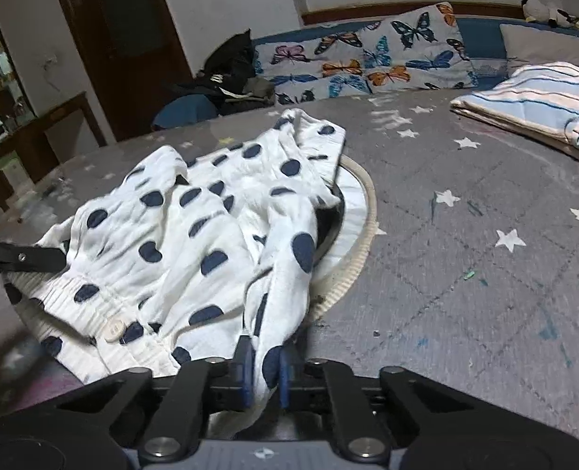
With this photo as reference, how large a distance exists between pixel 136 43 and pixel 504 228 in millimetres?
2723

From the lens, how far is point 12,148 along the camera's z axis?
1841 mm

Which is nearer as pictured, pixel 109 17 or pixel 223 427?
pixel 223 427

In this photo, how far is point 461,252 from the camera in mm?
224

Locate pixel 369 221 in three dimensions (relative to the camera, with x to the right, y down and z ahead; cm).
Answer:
(6.4, -1.1, 27.4)

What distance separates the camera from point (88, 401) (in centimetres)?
7.0

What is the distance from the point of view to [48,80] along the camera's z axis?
7.299ft

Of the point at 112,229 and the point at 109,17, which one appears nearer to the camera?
the point at 112,229

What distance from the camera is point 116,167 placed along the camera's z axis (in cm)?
56.2

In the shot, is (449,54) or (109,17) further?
(109,17)

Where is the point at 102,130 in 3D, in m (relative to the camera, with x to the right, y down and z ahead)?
(-1.540, -0.909, 2.531)

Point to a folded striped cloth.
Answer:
(555, 100)

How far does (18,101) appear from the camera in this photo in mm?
2359

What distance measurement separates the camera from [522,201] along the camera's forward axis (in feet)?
0.824

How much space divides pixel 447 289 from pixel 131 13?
2758 millimetres

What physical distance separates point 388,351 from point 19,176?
4.773m

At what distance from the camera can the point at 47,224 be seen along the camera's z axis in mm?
447

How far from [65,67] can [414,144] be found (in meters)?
2.905
